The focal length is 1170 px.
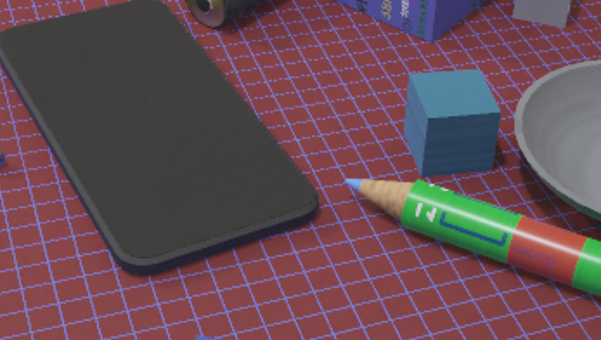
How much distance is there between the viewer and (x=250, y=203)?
431mm

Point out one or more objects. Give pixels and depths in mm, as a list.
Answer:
- cube (451, 122): 443 mm

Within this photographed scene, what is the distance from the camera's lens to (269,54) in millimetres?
520

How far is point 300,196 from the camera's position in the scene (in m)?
0.435

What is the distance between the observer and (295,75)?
0.509m
